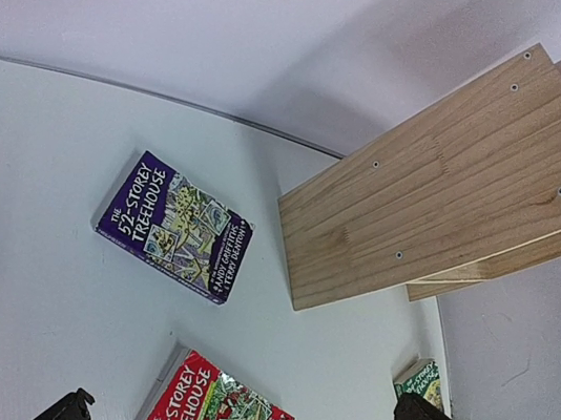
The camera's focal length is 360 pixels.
(1) Suppose the purple book at (161, 218) gets bumped leftward in the photo. Does that move it toward the centre?
Solution: no
(2) If the robot turned its wrist camera as little as possible so that the purple book at (161, 218) just slipped out of view, would it turn left or right?
Solution: right
(3) If I widen the canvas only on the side where the red book at (203, 418) lies relative to the gripper, do I extend the right or left edge?
Solution: left
(4) If a vertical line through the gripper splits the frame and I delete the piece lacking the red book at (203, 418), is it the right or left piece that gets deleted?
Solution: right
